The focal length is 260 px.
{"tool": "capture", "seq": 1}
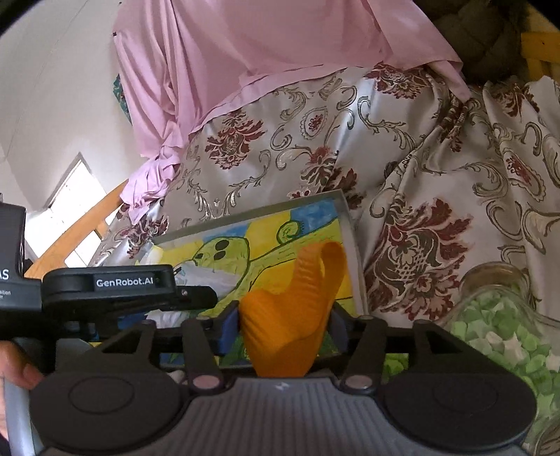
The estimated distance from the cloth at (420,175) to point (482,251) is 169 mm.
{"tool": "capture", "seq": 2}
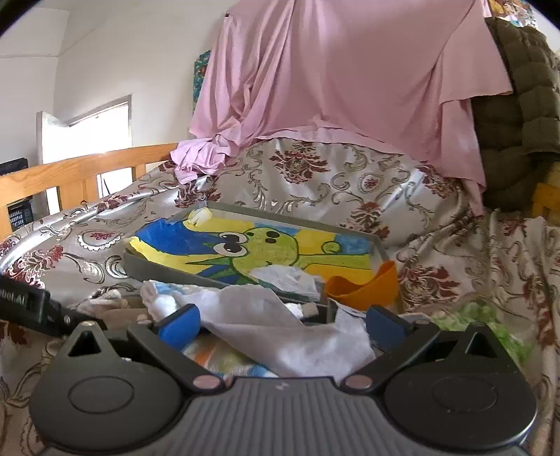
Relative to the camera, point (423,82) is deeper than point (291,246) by 291 mm.
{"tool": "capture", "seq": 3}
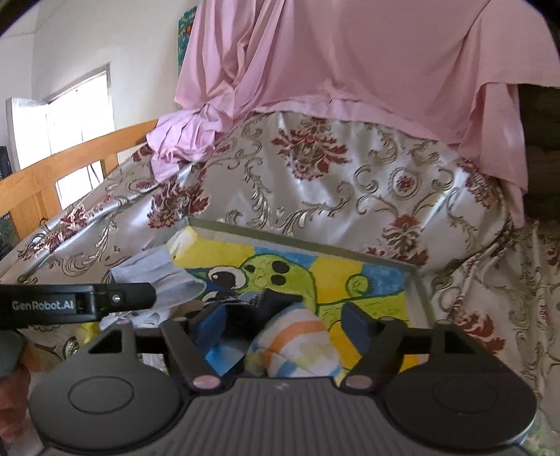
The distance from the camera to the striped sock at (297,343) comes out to 174 mm.
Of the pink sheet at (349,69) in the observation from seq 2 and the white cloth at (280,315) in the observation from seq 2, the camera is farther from the pink sheet.
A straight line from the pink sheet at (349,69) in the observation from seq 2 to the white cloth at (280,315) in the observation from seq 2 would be 996 mm long.
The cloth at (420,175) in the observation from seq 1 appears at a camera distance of 316 mm.
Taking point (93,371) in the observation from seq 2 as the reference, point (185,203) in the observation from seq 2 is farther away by 485 mm.
